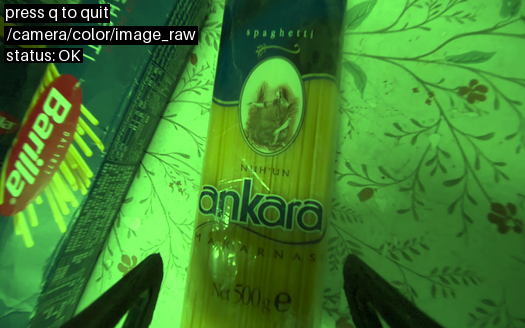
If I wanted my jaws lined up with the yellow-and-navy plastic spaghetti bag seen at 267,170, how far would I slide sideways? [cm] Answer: Right by 0.9 cm.
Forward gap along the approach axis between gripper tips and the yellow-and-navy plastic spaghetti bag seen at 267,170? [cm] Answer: 2.9 cm.
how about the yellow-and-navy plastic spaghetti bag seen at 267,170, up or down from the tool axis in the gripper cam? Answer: Up.
